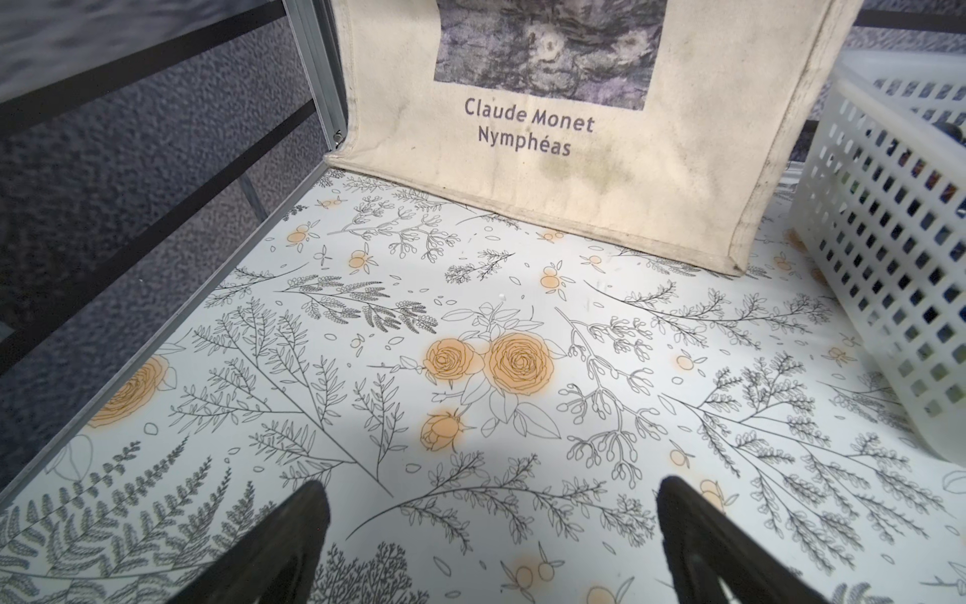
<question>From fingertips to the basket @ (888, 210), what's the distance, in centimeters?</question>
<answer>25</answer>
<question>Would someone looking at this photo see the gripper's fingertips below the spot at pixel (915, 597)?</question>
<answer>no</answer>
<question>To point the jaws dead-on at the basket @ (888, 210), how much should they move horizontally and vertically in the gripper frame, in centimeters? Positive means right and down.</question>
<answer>21, -5</answer>
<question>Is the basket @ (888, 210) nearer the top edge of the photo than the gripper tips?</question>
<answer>yes</answer>
